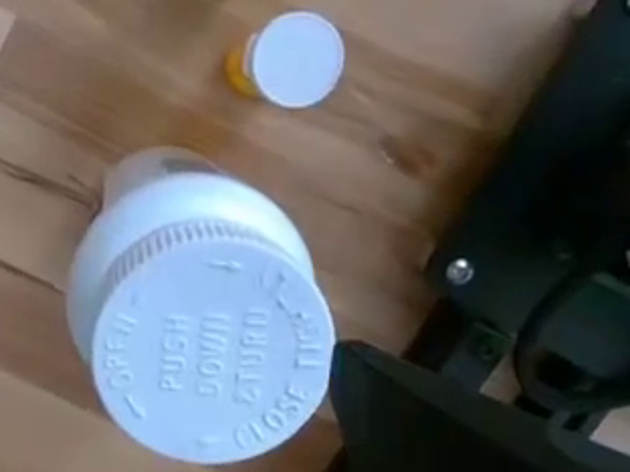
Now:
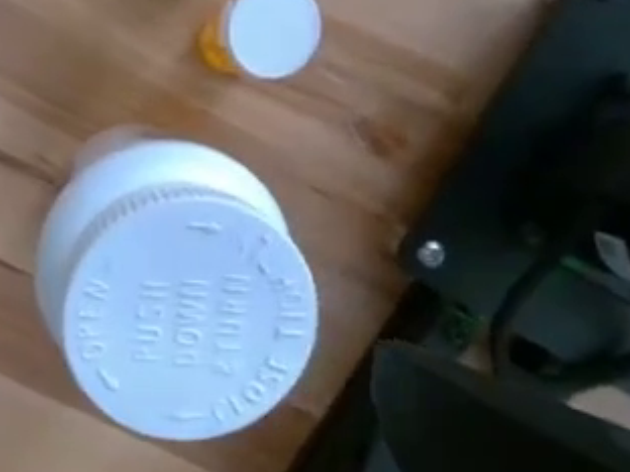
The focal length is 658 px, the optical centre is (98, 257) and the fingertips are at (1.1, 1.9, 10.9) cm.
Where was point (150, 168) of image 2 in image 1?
[178, 204]
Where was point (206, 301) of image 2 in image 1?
[228, 334]
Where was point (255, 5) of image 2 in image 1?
[279, 37]
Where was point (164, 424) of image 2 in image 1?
[188, 448]
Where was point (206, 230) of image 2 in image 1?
[229, 269]
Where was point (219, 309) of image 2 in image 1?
[240, 342]
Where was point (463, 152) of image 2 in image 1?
[493, 168]
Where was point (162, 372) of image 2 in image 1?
[186, 400]
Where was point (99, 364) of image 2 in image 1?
[127, 392]
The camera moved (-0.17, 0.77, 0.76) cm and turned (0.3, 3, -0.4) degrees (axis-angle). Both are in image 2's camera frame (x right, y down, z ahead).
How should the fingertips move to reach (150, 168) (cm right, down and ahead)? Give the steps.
In image 1: (178, 204)
Lens distortion: small
Corrected for the turn = (178, 204) rotated by (-0.3, -3, 0.4) degrees = (144, 208)
Parallax in y = 208 - 168 = 40 px
Pixels from centre = 208 - 257 = -49 px
Depth = (focal length * move down - pixels from centre * move ahead) / parallax = (658 * 0.77 - (-49) * 0.76) / 40 = (506.66 - (-37.24)) / 40 = 543.9 / 40 = 13.6 cm
Right of the camera = (x - centre x) * depth / focal length = (150 - 98) * 13.6 / 658 = 1.1 cm
Down from the camera = (y - centre y) * depth / focal length = (168 - 257) * 13.6 / 658 = -1.8 cm
Offset = (right, down, depth) - fingertips = (1.1, -1.8, 13.6) - (1.1, 1.9, 10.9) = (0.0, -3.7, 2.7) cm
Between the fingers? no
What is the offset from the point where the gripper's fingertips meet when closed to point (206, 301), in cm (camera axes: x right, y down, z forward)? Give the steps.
In image 1: (228, 334)
Lens distortion: small
Corrected for the turn = (228, 334) rotated by (-0.3, -3, 0.4) degrees = (192, 338)
Parallax in y = 338 - 301 = 37 px
Pixels from centre = 338 - 257 = 81 px
Depth = (focal length * move down - pixels from centre * move ahead) / parallax = (658 * 0.77 - 81 * 0.76) / 37 = (506.66 - 61.56) / 37 = 445.1 / 37 = 12.0 cm
Right of the camera = (x - centre x) * depth / focal length = (206 - 98) * 12.0 / 658 = 2.0 cm
Down from the camera = (y - centre y) * depth / focal length = (301 - 257) * 12.0 / 658 = 0.8 cm
Offset = (right, down, depth) - fingertips = (2.0, 0.8, 12.0) - (1.1, 1.9, 10.9) = (0.9, -1.1, 1.1) cm
Between the fingers? maybe
